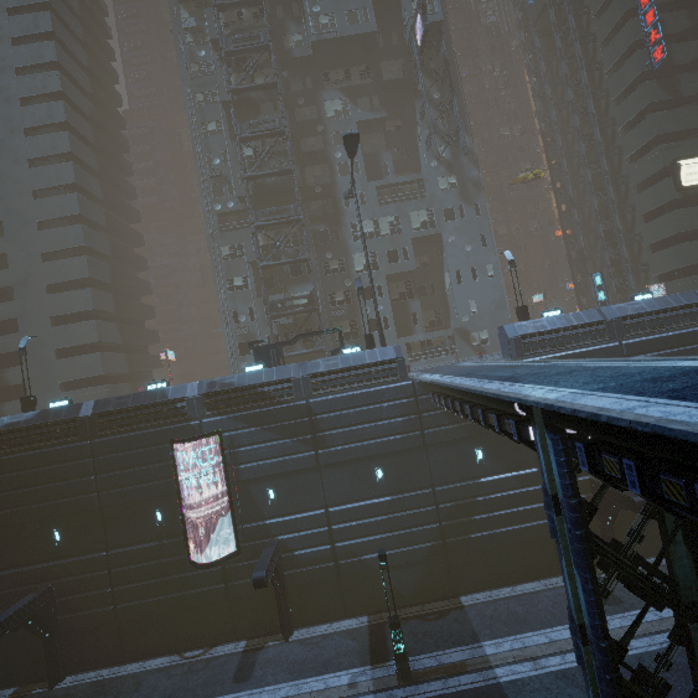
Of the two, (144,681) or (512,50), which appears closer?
(144,681)

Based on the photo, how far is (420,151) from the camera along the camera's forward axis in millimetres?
38844

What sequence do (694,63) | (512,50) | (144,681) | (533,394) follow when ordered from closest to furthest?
1. (533,394)
2. (144,681)
3. (694,63)
4. (512,50)

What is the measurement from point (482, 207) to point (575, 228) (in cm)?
1532

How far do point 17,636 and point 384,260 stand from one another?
114ft

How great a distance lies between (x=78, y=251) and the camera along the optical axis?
37.9 m

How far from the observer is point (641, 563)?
8.66 m

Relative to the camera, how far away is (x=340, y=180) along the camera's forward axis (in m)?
37.0

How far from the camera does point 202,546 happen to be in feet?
71.3

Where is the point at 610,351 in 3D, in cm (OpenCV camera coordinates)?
(1479, 12, 2215)

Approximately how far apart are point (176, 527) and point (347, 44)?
40.8 meters

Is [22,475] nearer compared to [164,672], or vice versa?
[164,672]

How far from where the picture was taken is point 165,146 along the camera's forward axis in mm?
68416

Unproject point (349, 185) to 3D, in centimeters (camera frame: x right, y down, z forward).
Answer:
(3, -1544, 3703)

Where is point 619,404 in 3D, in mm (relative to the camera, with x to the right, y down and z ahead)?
(4177, 856, 6070)

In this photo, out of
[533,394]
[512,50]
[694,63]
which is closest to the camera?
[533,394]

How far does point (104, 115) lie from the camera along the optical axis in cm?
4636

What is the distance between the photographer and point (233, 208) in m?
36.9

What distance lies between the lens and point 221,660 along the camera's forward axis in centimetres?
2047

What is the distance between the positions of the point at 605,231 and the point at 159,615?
48.6 metres

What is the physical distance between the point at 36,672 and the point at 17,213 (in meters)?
36.0

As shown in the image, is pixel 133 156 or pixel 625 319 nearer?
pixel 625 319

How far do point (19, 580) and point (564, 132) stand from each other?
61289mm
